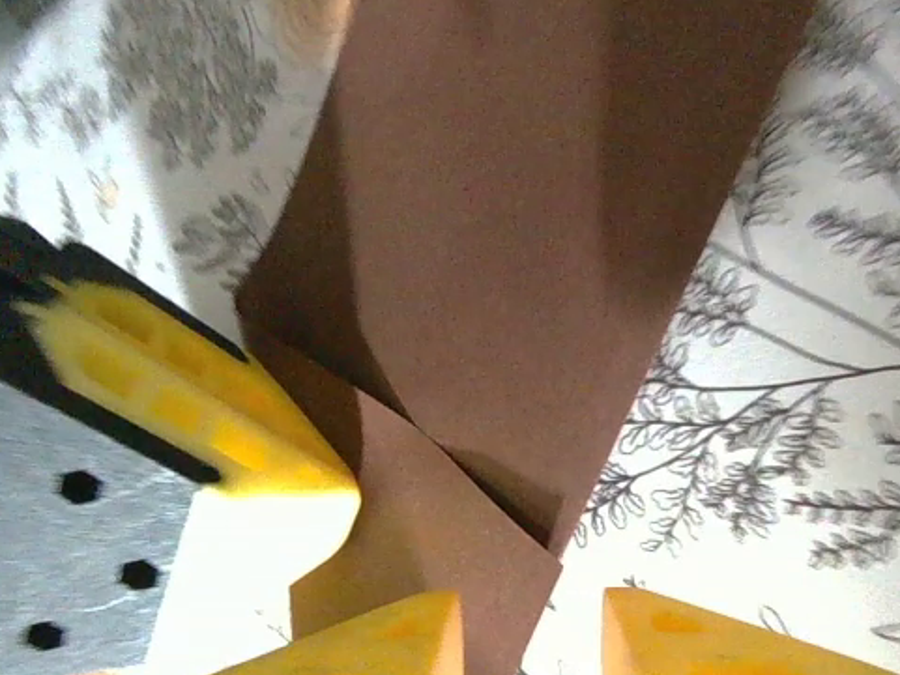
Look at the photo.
1. Is it an upward or downward move in the gripper's image to point at the brown paper sheet at <552, 86>?
Up, in the camera frame.
2. How far is the brown paper sheet at <552, 86> beyond where the jaws currently end, along the gripper axis (centimeters)? Roughly is fine.
Still 7cm.
